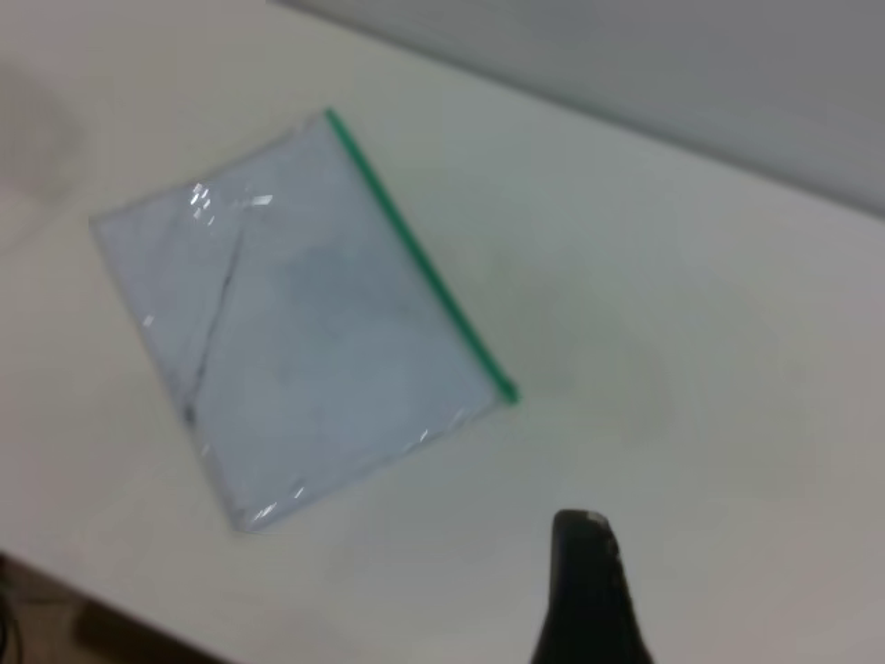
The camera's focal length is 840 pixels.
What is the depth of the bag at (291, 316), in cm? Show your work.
True span: about 23.2 cm
Endpoints: (163, 380), (422, 251)
Span in the image = sqrt((422 - 163)^2 + (380 - 251)^2) = 289 px
Depth = focal length * true span / span in the image = 840 * 23.2 / 289 = 67.4 cm
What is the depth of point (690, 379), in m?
0.667
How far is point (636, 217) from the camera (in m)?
0.740
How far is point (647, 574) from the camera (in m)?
0.592
